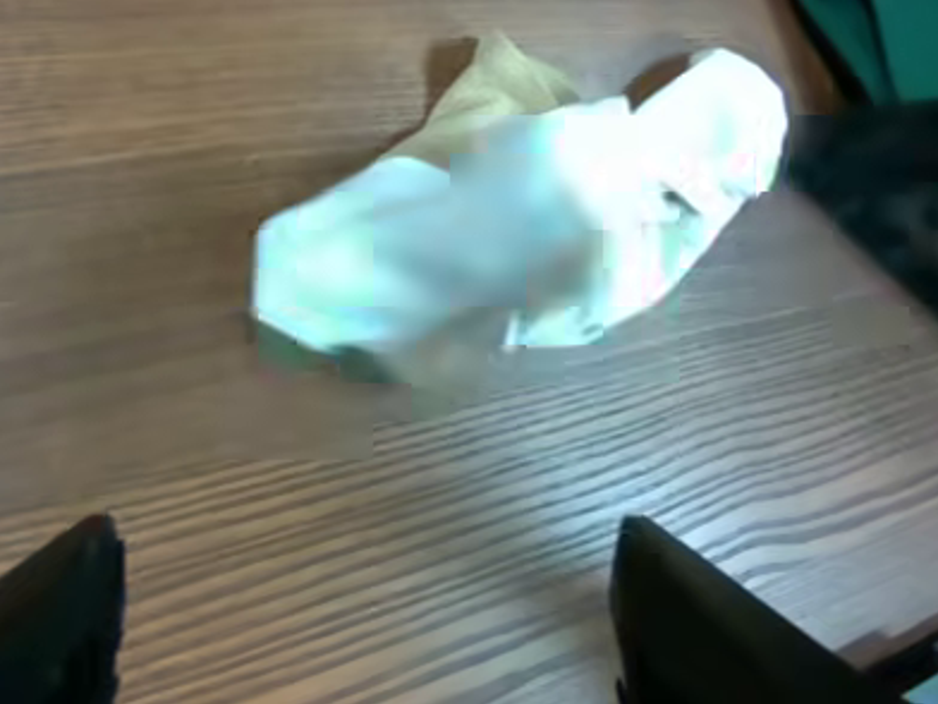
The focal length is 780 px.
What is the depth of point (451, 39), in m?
0.343
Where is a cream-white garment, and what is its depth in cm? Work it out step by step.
Pixel: (525, 226)
Edges: (439, 108), (617, 322)
Apparent size = √((617 - 439)² + (322 - 108)²) = 278 px
True size ≈ 13.2 cm
Distance = focal length · true size / apparent size = 780 · 13.2 / 278 = 37.0 cm
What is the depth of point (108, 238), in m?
0.288
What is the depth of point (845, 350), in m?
0.449
